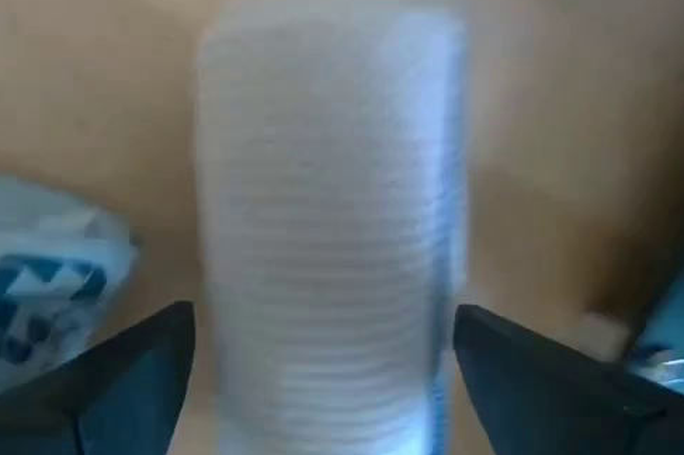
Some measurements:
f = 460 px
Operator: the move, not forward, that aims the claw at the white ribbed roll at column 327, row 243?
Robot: That's 2mm left and 23mm up.
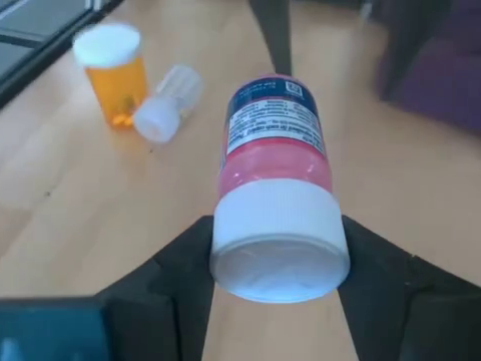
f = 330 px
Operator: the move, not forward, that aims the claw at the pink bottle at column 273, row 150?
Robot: That's 1mm left and 29mm up.
